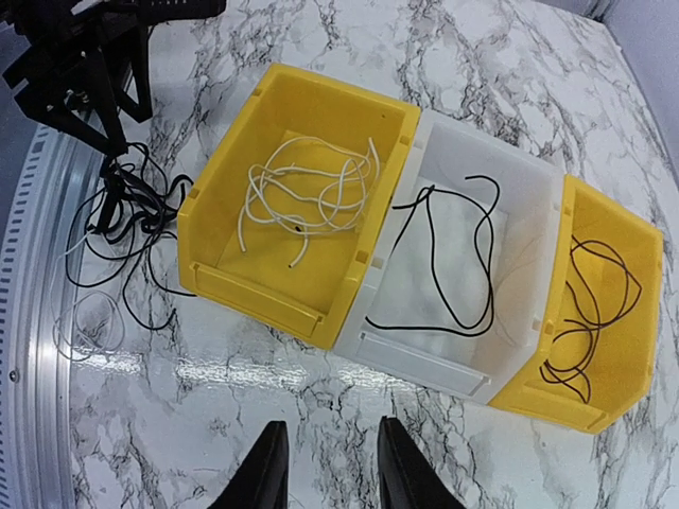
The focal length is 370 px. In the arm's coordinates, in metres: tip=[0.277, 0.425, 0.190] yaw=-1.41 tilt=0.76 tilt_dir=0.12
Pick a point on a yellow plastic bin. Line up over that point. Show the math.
Yellow plastic bin: at (619, 371)
Where the gripper would land: (322, 391)
Offset right in the image ~ 0.239 m
Offset up in the image ~ -0.006 m (measured in the arm's xy plane; from this camera angle, the point appears above the landing spot)
Image right, in the arm's axes = (cos(yaw), sin(yaw)) = (cos(-1.41), sin(-1.41)) = (0.160, -0.987)
Image up, in the arm's axes = (-sin(yaw), cos(yaw)) = (0.987, 0.160)
Move = offset right * image right + offset up * image up = 0.239 * (0.160, -0.987) + (-0.006) * (0.987, 0.160) = (0.032, -0.237) m
Goal = tip + move = (0.277, 0.425) + (0.032, -0.237) = (0.309, 0.188) m
Distance to move = sqrt(0.032**2 + (-0.237)**2) = 0.239 m
Lined up to begin with (within 0.02 m)? 0.239 >= 0.02, so no
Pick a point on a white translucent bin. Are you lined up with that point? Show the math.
White translucent bin: at (536, 212)
Where the gripper would land: (322, 391)
Offset right in the image ~ 0.160 m
Offset up in the image ~ 0.123 m
Image right, in the arm's axes = (cos(yaw), sin(yaw)) = (cos(-1.41), sin(-1.41)) = (0.160, -0.987)
Image up, in the arm's axes = (-sin(yaw), cos(yaw)) = (0.987, 0.160)
Move = offset right * image right + offset up * image up = 0.160 * (0.160, -0.987) + 0.123 * (0.987, 0.160) = (0.147, -0.138) m
Goal = tip + move = (0.277, 0.425) + (0.147, -0.138) = (0.424, 0.287) m
Distance to move = sqrt(0.147**2 + (-0.138)**2) = 0.202 m
Lined up (within 0.02 m)? 0.202 >= 0.02, so no
